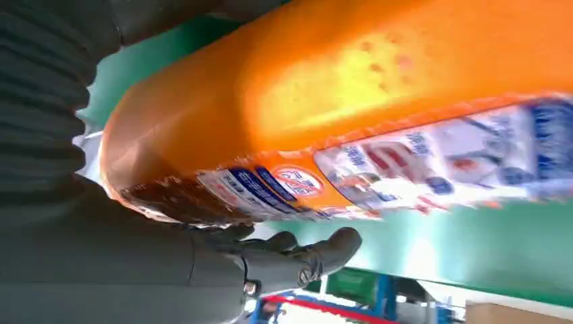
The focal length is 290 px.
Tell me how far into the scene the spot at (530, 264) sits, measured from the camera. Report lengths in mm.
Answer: 291 mm
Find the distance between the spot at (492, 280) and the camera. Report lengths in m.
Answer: 0.384 m
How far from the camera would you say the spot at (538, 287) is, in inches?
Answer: 14.2 in
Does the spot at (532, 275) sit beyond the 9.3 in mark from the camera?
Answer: yep
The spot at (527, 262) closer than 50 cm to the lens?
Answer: yep
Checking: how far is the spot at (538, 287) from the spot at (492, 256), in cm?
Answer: 13.8 cm
